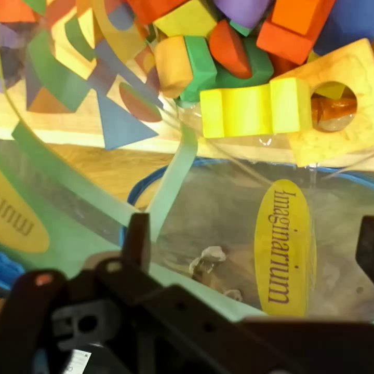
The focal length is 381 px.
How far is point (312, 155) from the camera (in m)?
0.30
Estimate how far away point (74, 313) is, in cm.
10.8
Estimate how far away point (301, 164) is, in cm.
30.5
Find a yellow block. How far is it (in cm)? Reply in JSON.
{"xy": [250, 111], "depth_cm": 28.9}
